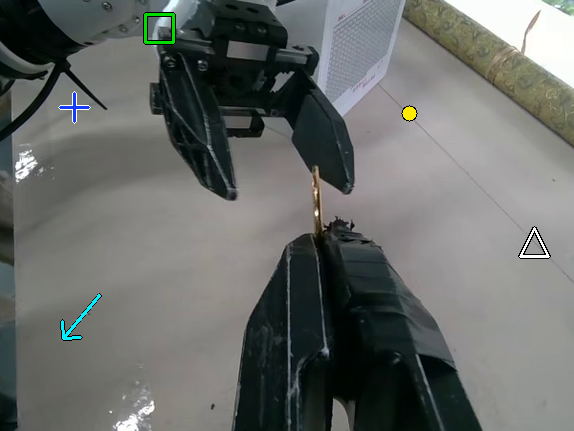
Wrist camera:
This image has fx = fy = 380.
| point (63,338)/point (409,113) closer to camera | point (63,338) |
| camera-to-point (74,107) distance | 366 mm |
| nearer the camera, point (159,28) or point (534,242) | point (159,28) |
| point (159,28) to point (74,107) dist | 259 mm |
